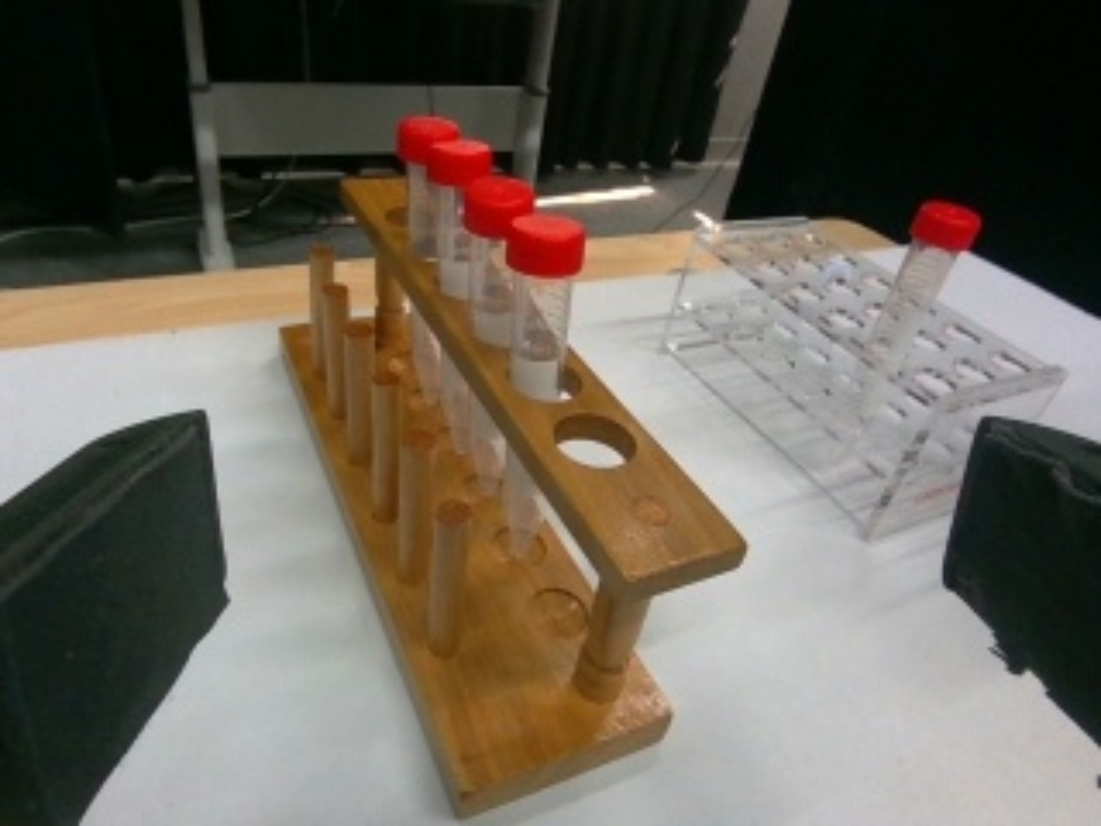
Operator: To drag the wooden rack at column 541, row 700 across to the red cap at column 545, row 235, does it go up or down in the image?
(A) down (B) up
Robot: B
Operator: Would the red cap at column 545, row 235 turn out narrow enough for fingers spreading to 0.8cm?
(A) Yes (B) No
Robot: B
